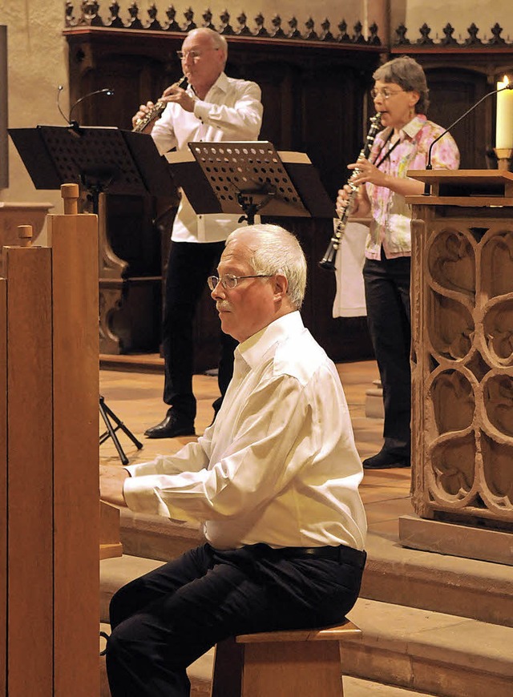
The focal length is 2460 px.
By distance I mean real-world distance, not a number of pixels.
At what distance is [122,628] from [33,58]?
1113 cm

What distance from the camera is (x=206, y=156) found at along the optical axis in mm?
9780

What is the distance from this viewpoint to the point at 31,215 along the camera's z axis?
44.8 feet

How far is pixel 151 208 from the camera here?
17.1 metres

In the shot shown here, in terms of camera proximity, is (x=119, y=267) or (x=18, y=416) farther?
(x=119, y=267)

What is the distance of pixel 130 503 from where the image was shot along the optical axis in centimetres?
530

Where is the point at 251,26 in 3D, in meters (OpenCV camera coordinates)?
(-0.04, -2.32, 17.68)

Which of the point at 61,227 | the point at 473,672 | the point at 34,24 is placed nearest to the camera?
the point at 61,227

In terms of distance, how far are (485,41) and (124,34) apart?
2.94 metres

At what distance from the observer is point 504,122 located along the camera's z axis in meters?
7.60

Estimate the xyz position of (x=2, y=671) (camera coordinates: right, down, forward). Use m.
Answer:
(-0.52, 0.66, 5.02)

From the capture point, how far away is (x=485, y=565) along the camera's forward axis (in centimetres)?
730

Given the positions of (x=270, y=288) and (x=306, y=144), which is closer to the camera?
(x=270, y=288)

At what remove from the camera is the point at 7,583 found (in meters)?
5.00

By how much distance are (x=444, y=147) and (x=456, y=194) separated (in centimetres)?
181

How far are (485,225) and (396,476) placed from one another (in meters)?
2.51

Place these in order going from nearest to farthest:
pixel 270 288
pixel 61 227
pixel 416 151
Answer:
pixel 61 227 < pixel 270 288 < pixel 416 151

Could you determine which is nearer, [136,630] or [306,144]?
[136,630]

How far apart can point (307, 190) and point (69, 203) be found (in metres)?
4.87

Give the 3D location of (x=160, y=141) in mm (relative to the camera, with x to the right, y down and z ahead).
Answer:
(-446, -966, 11443)

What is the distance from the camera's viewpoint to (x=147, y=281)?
1686 centimetres

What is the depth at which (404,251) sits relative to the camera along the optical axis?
9.67 m

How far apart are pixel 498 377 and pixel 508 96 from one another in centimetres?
90
